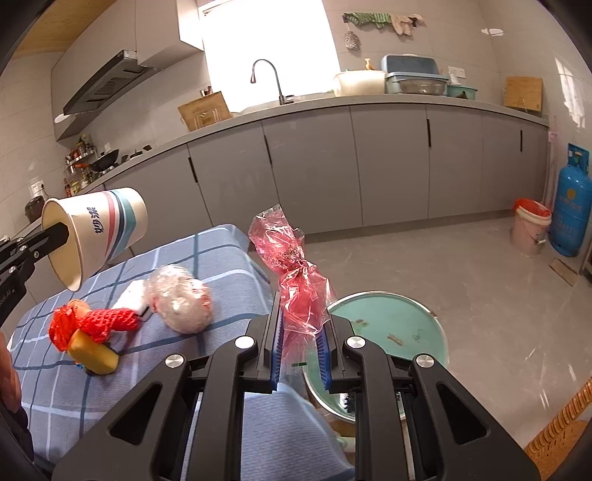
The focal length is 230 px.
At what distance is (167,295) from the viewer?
224 mm

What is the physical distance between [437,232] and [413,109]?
2.351ft

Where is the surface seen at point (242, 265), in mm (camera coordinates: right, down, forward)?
(-91, 38, 375)

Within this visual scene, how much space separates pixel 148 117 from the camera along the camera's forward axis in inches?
56.30

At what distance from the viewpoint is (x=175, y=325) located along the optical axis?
0.737ft

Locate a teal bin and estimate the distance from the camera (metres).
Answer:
(407, 326), 0.358 metres

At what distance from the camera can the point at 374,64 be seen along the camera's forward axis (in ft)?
3.857

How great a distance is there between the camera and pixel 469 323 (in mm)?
641

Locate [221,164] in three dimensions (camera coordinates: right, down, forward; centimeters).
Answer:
(-38.9, -41.2, 109.8)

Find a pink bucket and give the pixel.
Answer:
[531,229]

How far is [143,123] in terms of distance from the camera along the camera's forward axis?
145.3cm

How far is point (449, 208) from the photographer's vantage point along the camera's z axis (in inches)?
44.55

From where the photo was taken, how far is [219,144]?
1.046m

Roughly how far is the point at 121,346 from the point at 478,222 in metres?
1.755

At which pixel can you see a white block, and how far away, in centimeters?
(131, 298), 29.1 centimeters

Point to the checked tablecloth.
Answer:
[207, 259]

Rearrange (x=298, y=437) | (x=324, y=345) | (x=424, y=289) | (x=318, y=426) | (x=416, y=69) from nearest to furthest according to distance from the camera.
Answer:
(x=324, y=345)
(x=298, y=437)
(x=318, y=426)
(x=424, y=289)
(x=416, y=69)

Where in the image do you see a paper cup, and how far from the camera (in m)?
(100, 237), 0.112 m

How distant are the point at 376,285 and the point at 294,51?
159.4 centimetres

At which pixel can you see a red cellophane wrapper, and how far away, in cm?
(296,281), 12.4 cm

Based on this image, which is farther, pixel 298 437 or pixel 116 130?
pixel 116 130

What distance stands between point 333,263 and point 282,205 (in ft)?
1.329

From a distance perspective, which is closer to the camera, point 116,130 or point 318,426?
point 318,426
